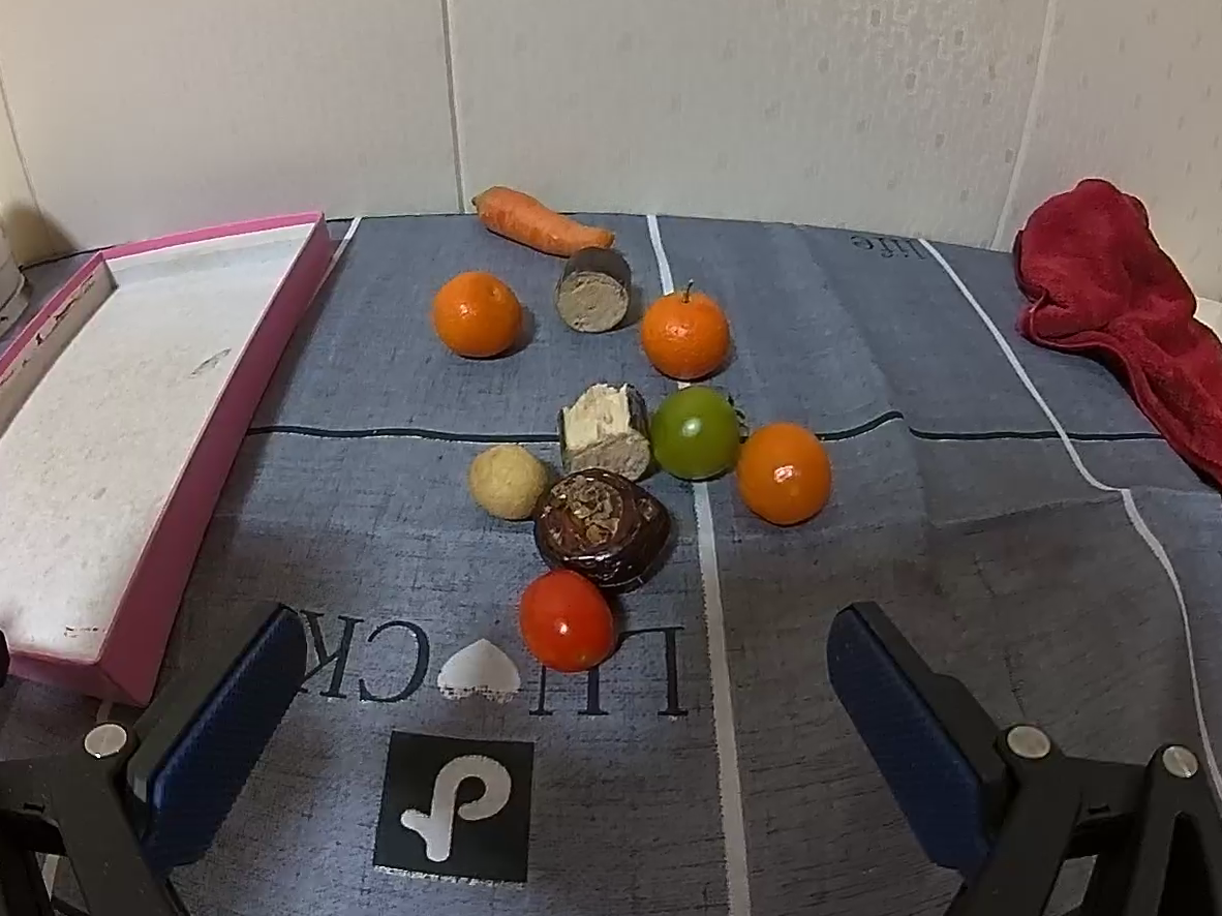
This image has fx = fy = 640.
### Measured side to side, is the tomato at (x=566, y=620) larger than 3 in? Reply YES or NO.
NO.

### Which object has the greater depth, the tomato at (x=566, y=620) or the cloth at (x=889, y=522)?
cloth

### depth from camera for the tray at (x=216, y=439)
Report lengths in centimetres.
22.4

